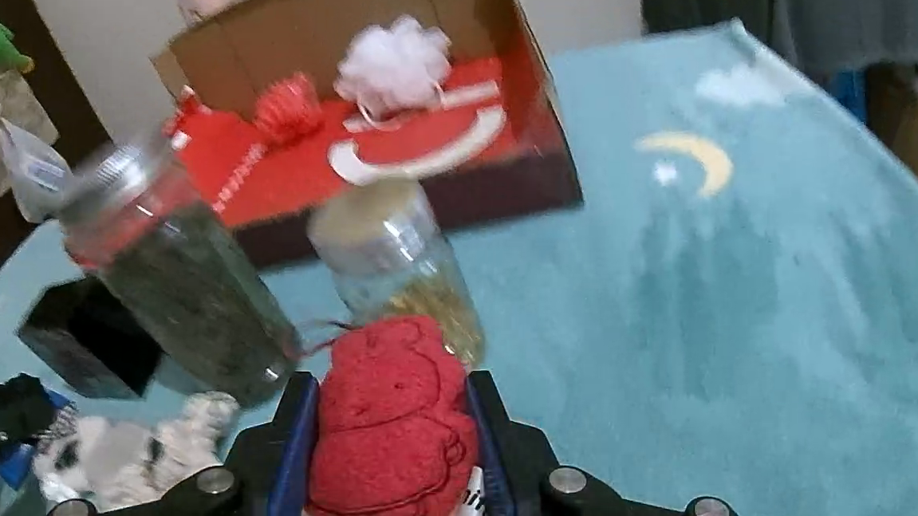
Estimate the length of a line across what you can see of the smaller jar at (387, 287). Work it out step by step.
Actual size: about 4.1 cm
Edges: (348, 307), (454, 256)
Size in the image = sqrt((454 - 348)^2 + (307 - 256)^2) = 118 px
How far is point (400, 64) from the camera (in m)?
0.376
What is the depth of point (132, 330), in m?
0.255
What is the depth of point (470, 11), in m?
0.407
